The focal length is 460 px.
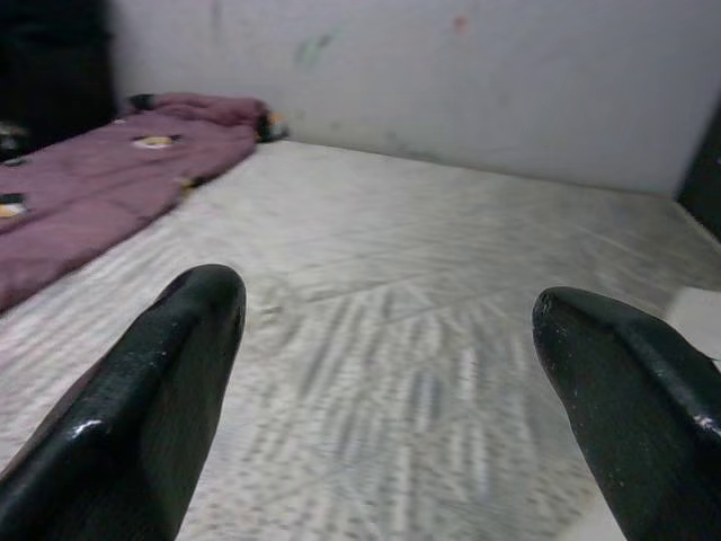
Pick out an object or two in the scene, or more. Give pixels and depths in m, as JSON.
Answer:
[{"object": "blanket", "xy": [101, 187], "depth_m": 0.977}]

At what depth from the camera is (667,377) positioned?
0.206 ft

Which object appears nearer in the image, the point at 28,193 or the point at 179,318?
the point at 179,318

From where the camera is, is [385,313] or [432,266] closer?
[385,313]

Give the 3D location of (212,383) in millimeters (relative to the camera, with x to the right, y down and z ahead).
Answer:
(-27, 21, 84)

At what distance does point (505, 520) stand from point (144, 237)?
0.756 metres

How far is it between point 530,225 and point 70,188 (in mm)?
1009

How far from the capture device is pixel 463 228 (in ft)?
3.318

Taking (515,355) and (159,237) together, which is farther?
(159,237)

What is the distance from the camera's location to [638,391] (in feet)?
0.221

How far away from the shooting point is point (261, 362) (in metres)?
0.602

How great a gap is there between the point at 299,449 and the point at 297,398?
0.072m

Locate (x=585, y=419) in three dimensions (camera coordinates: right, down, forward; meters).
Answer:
(0.041, 0.027, 0.083)

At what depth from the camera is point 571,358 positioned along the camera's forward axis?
88mm

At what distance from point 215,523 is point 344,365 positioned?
24.4cm

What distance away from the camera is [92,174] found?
3.396 feet

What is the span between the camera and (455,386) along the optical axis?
594mm

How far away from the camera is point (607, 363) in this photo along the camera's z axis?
2.96 inches
